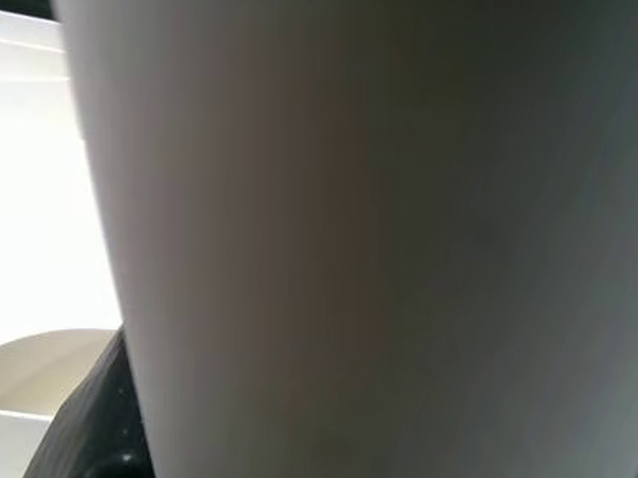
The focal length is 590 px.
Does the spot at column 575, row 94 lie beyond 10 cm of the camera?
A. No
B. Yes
A
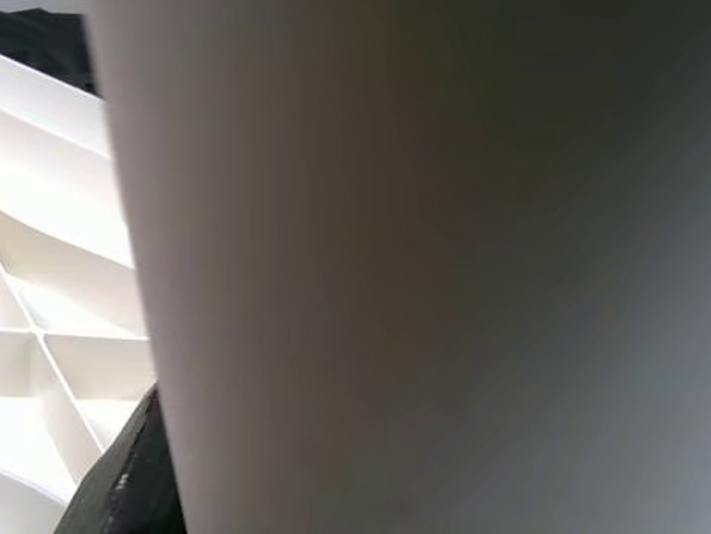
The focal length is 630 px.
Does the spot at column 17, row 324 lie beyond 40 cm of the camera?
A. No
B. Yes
A
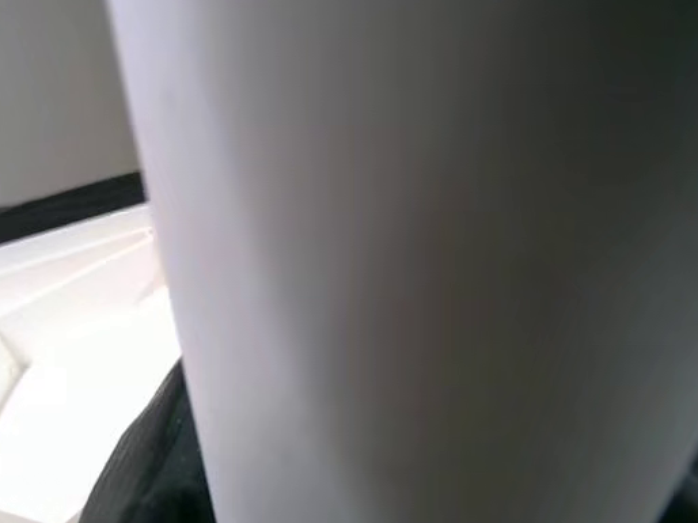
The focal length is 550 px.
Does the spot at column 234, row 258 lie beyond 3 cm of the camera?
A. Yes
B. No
A
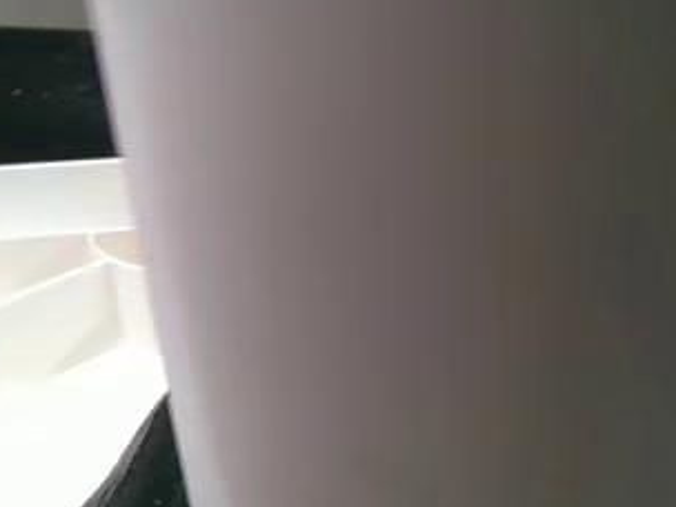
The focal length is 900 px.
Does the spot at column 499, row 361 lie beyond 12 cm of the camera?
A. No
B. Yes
A
